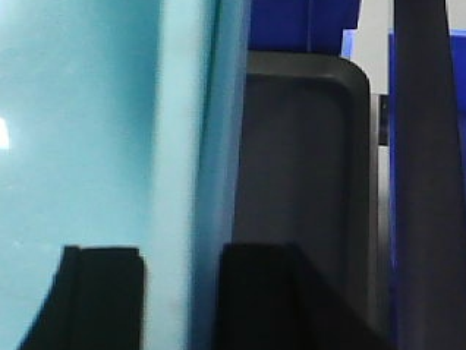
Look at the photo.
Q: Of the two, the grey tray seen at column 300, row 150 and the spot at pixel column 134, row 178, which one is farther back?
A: the grey tray seen at column 300, row 150
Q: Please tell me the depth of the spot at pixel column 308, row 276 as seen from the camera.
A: ~0.103 m
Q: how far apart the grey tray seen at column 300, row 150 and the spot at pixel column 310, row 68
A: ~0.070 m
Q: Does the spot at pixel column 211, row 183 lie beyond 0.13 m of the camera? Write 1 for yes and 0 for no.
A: 0
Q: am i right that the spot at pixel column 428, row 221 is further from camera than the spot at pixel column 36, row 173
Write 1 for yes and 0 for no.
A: 1
